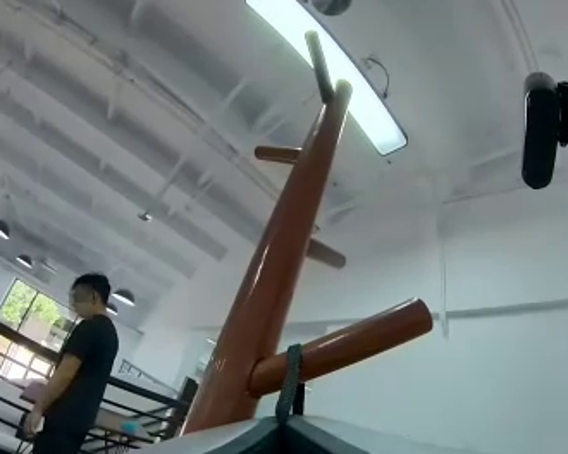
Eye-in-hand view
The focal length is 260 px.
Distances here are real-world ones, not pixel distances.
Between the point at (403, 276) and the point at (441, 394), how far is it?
Approximately 3.2 feet.

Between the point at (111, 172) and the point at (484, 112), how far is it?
Approximately 14.9 feet.

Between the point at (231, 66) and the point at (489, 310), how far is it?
Approximately 8.6 feet.

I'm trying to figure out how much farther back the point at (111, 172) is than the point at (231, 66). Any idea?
Just about 5.1 feet.

